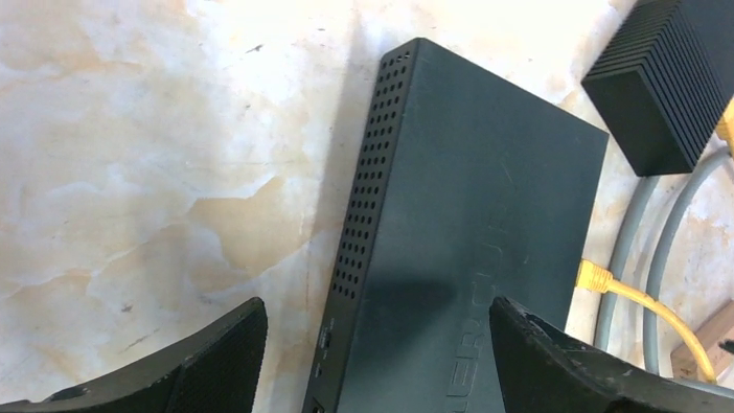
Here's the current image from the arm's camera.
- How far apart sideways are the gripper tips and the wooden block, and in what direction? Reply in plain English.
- Lining my fingers up with the wooden block takes a sideways move of 22.6 cm right.
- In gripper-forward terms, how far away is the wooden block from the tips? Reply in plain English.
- The axial distance from the jaws to the wooden block is 6.8 cm.
